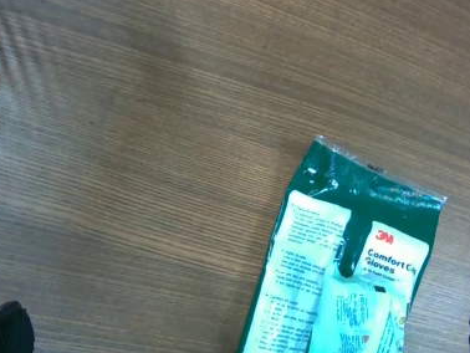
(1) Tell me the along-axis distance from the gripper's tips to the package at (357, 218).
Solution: 7.9 in.
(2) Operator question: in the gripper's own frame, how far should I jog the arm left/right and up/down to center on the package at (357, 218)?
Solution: Right by 2.9 in, down by 3.6 in.
